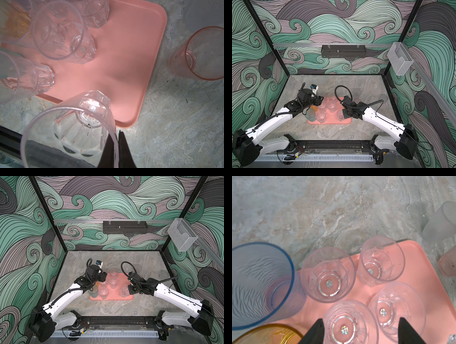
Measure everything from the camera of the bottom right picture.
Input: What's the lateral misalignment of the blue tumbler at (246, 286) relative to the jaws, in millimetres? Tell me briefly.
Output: Best guess: 158 mm left.
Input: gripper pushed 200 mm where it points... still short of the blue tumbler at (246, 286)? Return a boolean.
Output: false
